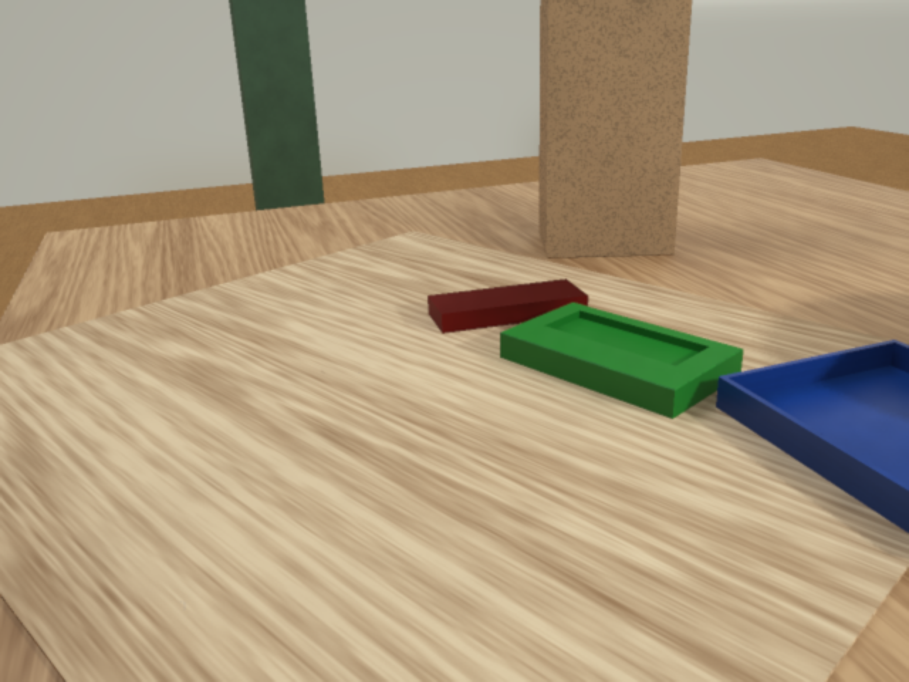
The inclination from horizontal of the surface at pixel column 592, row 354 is 1°.
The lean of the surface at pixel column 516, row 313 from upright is 1°.
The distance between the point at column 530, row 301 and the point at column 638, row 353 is 3.3 inches.
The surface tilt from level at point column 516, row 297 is 1°.
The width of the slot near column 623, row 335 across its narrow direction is 1.2 inches.
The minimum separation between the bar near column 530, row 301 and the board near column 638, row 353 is 0.5 inches.
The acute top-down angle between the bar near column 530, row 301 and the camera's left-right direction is 15°.
